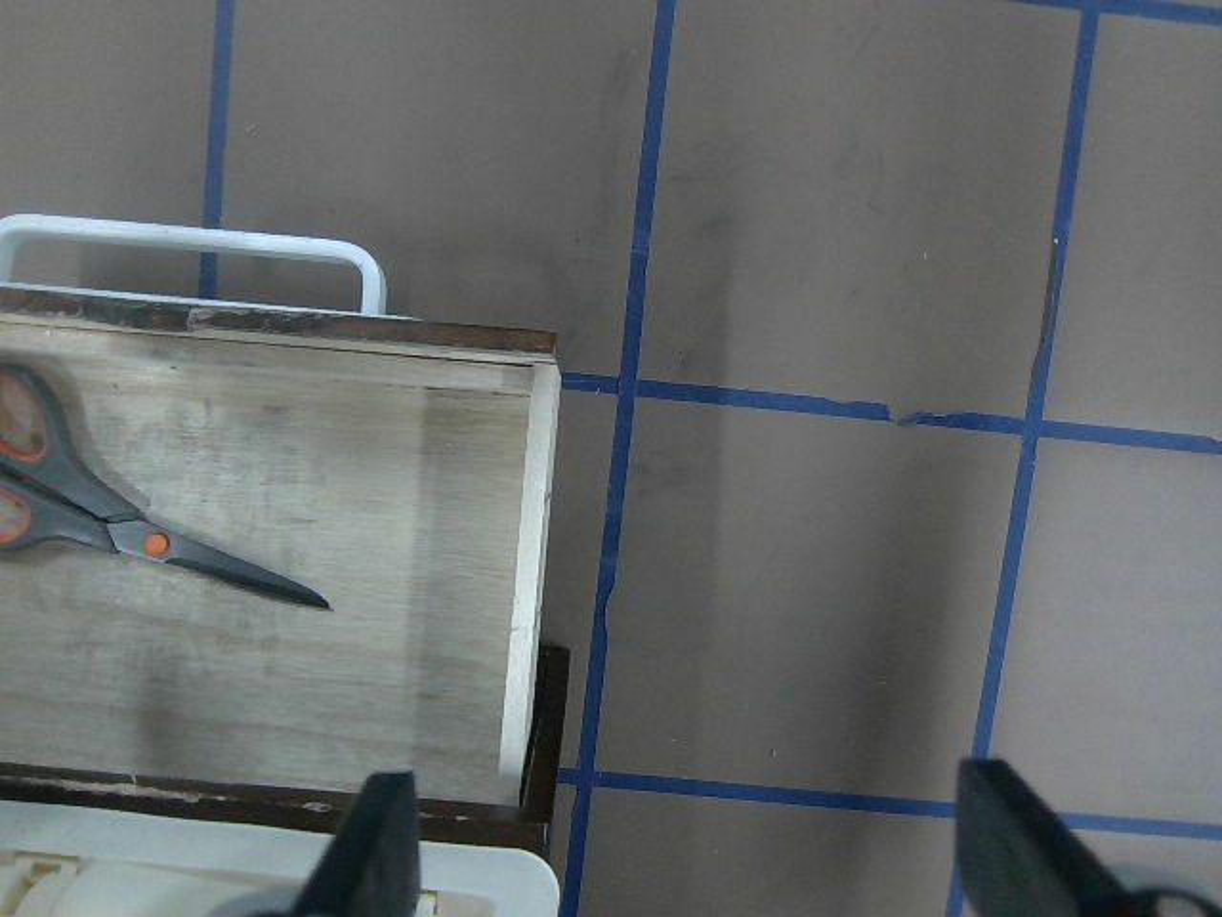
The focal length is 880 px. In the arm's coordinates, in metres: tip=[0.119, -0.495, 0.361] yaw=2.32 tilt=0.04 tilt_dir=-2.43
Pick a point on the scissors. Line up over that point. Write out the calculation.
Scissors: at (52, 497)
Where the gripper would land: (637, 522)
Error right in the picture ≈ -0.267 m
Error up in the picture ≈ 0.032 m
Picture right, in the arm's axes = (cos(yaw), sin(yaw)) = (cos(2.32), sin(2.32)) = (-0.681, 0.732)
Picture up, in the arm's axes = (-sin(yaw), cos(yaw)) = (-0.732, -0.681)
Move = error right × picture right + error up × picture up = -0.267 × (-0.681, 0.732) + 0.032 × (-0.732, -0.681) = (0.158, -0.217) m
Goal = tip + move = (0.119, -0.495) + (0.158, -0.217) = (0.277, -0.712) m
Length of the move = √(0.158² + (-0.217)²) = 0.268 m
Lined up to begin with (within 0.02 m)? 0.268 ≥ 0.02, so no
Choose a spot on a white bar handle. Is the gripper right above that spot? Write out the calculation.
White bar handle: at (20, 228)
Where the gripper would land: (637, 522)
Error right in the picture ≈ -0.260 m
Error up in the picture ≈ 0.148 m
Picture right, in the arm's axes = (cos(yaw), sin(yaw)) = (cos(2.32), sin(2.32)) = (-0.681, 0.732)
Picture up, in the arm's axes = (-sin(yaw), cos(yaw)) = (-0.732, -0.681)
Move = error right × picture right + error up × picture up = -0.260 × (-0.681, 0.732) + 0.148 × (-0.732, -0.681) = (0.069, -0.291) m
Goal = tip + move = (0.119, -0.495) + (0.069, -0.291) = (0.188, -0.786) m
Length of the move = √(0.069² + (-0.291)²) = 0.299 m
Lined up (within 0.02 m)? 0.299 ≥ 0.02, so no
